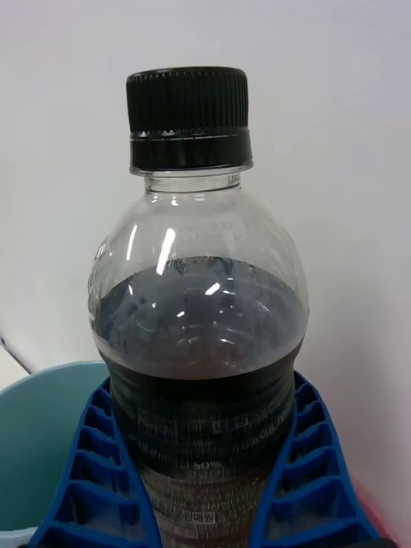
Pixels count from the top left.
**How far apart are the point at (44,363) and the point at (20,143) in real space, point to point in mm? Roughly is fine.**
403 mm

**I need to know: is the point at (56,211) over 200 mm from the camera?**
Yep

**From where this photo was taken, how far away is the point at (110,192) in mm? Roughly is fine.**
315 mm

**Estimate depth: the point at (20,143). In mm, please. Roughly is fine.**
401 mm

